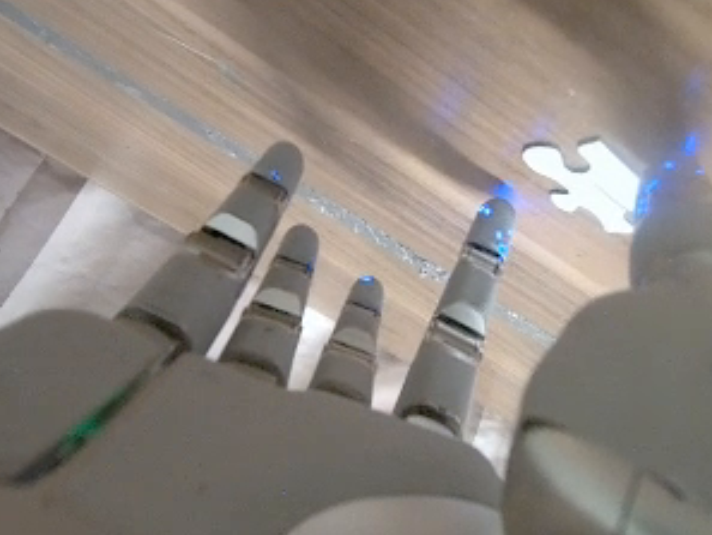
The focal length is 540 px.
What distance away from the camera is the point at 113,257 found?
19.74 inches

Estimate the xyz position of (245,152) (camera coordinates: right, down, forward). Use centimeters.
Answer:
(-5.1, -5.1, 26.3)

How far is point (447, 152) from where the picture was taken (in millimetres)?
178

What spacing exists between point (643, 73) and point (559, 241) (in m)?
0.08

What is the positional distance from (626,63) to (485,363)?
0.29 m

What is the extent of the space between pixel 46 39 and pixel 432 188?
0.20 m

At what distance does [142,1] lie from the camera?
194mm

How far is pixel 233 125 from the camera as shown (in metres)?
0.25

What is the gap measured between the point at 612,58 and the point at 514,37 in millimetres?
23

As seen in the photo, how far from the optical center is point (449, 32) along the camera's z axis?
13.3cm

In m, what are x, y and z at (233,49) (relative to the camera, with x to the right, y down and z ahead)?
(-0.041, -0.070, 0.191)

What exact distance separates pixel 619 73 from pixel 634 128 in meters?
0.02

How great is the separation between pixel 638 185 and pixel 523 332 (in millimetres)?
156

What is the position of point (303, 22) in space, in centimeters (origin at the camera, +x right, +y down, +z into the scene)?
(-1.5, -6.6, 15.9)

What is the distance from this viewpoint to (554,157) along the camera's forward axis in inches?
6.01

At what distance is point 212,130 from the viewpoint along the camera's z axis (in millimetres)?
263

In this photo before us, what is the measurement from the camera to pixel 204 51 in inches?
7.97

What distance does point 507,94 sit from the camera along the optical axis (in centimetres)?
14.1
